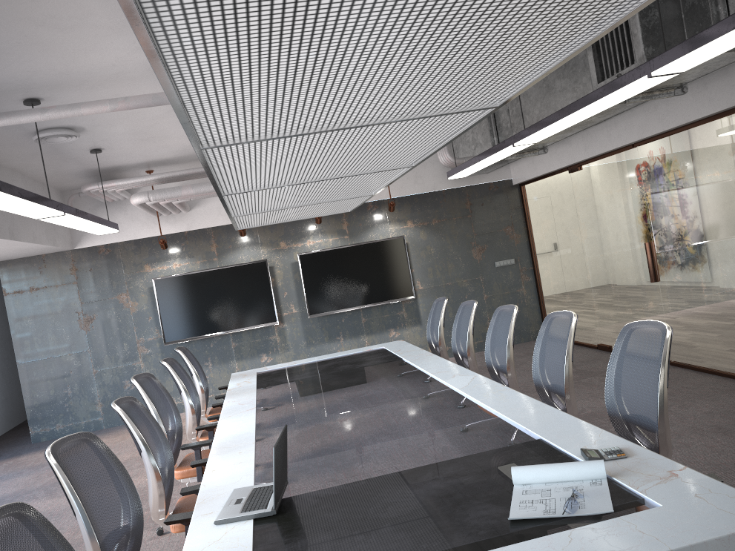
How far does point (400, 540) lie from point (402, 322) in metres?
7.65

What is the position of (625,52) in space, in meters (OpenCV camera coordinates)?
(1.84, -1.59, 4.69)

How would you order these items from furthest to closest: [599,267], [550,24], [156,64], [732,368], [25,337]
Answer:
[25,337] > [599,267] > [732,368] > [550,24] > [156,64]

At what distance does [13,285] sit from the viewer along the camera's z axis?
29.6 feet

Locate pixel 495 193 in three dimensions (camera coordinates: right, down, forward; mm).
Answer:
(1966, -1257, 10133)

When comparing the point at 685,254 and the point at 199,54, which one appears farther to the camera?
the point at 685,254

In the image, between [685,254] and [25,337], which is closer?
[685,254]

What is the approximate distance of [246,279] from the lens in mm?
9398

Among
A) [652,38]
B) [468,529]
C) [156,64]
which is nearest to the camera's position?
[156,64]

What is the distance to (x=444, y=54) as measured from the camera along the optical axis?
2.06 m

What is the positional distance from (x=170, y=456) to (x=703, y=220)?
204 inches

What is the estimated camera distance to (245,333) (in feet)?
31.2

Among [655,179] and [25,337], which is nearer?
[655,179]

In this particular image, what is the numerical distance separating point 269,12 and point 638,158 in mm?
6455

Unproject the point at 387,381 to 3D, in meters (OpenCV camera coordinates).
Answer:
(0.16, 0.83, 5.13)

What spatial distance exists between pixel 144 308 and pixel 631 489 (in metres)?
8.06

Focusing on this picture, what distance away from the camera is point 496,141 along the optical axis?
8.04 meters

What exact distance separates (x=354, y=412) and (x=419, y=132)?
1.90 m

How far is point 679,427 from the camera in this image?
5.12 m

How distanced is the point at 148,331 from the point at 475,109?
24.5ft

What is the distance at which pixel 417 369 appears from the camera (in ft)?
17.8

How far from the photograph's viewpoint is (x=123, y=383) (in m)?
9.25

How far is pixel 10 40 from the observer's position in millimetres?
3883
